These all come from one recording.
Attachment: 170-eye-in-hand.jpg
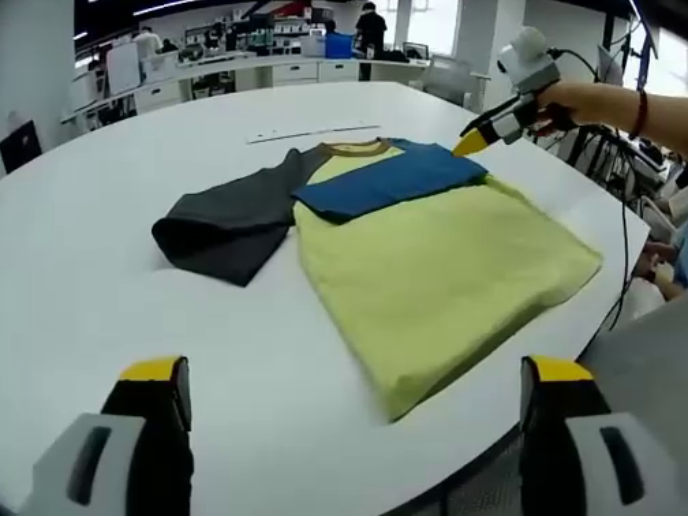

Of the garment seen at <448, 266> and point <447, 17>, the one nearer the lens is the garment seen at <448, 266>.
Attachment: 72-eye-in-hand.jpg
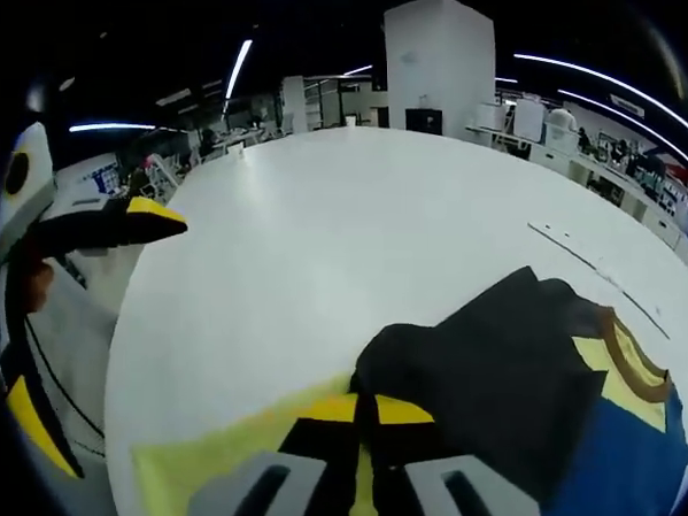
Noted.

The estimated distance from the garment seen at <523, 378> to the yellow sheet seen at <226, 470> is 19.7 cm.
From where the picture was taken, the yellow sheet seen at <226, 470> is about 8.9 cm away.
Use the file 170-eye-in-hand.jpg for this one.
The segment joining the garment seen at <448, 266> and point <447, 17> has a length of 613.2 cm.
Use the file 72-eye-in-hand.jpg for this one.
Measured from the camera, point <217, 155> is 440.4 cm away.
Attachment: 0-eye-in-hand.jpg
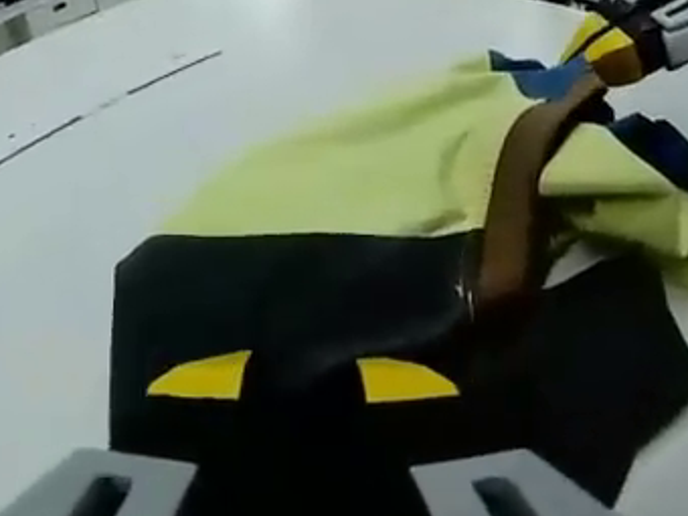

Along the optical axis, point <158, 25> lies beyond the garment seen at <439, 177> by 35.3 cm.
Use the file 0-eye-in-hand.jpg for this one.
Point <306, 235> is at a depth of 13.8 cm.
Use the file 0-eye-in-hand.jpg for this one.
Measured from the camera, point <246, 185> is 16.0 cm away.
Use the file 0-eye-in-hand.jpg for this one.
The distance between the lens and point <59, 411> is 13.2 cm.
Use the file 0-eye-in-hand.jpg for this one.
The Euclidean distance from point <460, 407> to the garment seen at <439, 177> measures 10.2 cm.
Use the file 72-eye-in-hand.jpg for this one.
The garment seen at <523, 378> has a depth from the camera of 11.0 cm.
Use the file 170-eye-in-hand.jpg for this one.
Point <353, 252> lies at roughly 28.8 cm from the camera.
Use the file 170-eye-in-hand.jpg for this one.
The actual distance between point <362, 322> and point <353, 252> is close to 8.2 cm.
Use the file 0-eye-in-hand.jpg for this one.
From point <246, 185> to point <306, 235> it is 3.9 cm.
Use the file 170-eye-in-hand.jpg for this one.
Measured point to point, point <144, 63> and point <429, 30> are 540.9 cm apart.
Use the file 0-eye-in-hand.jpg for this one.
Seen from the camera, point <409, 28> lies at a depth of 42.0 cm.
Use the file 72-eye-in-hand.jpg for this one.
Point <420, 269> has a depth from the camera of 22.3 cm.
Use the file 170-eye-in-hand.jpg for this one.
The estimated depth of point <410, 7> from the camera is 443.4 cm.
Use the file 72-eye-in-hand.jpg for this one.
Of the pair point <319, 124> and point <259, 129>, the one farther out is point <319, 124>.
